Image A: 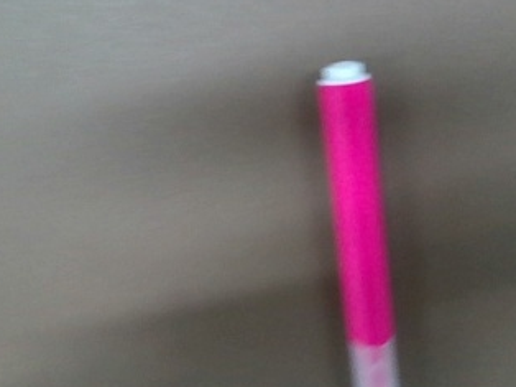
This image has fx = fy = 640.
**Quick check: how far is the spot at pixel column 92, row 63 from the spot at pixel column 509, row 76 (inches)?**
5.4 inches

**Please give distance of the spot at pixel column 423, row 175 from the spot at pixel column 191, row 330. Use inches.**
3.9 inches

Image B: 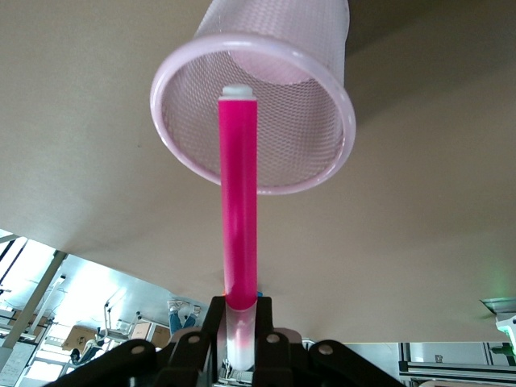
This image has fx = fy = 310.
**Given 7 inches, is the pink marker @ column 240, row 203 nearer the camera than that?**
yep

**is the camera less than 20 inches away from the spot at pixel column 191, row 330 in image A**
yep

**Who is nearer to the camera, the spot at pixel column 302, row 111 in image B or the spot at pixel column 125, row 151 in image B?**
the spot at pixel column 302, row 111 in image B

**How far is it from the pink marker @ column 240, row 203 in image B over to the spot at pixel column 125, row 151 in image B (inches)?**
9.5 inches

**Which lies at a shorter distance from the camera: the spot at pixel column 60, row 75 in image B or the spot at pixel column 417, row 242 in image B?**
the spot at pixel column 60, row 75 in image B

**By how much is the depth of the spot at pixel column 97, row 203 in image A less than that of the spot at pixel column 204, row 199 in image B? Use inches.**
6.0 inches

